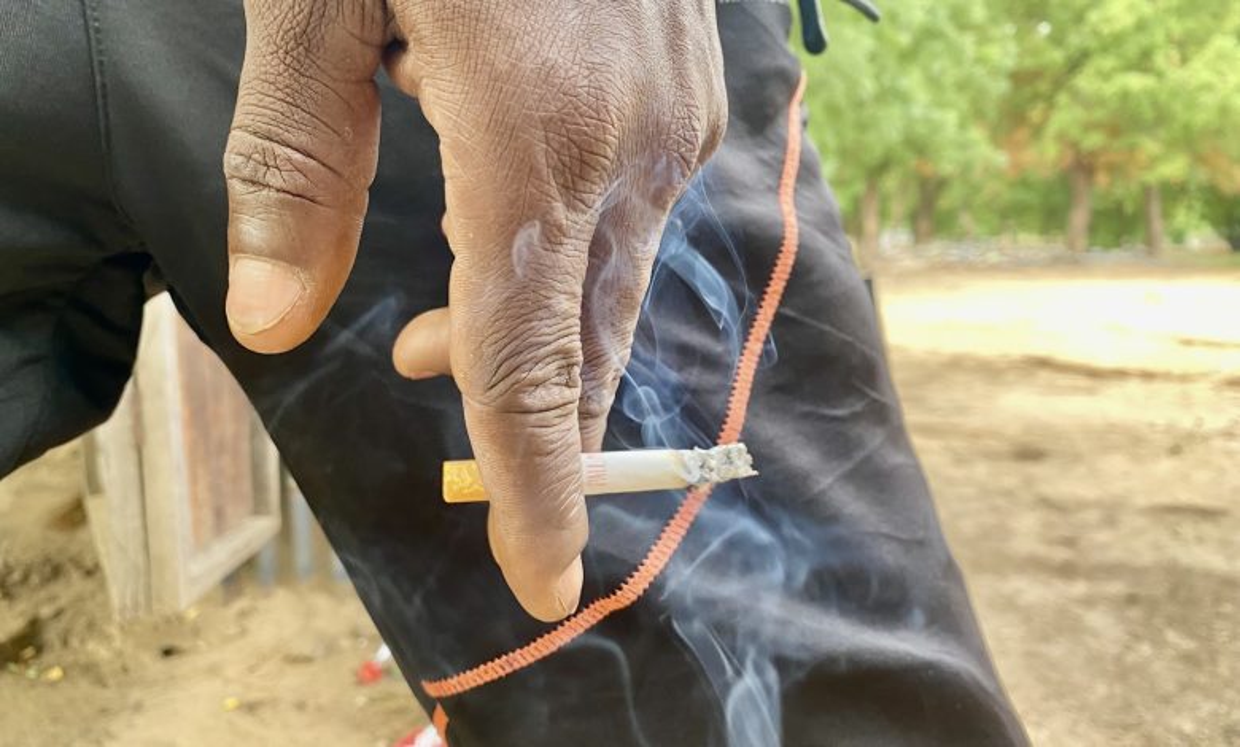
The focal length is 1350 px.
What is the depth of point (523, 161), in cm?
24.1
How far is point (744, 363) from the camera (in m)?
0.35
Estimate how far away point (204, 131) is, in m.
0.31
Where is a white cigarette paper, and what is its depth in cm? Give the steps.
Location: (625, 472)
Opposite edges: (444, 485), (752, 463)
Size in the image = √((752 − 444)² + (485 − 463)²) = 309 px
Actual size ≈ 7.0 cm
Distance = focal length × actual size ÷ size in the image = 1350 × 7.0 ÷ 309 = 30.6 cm
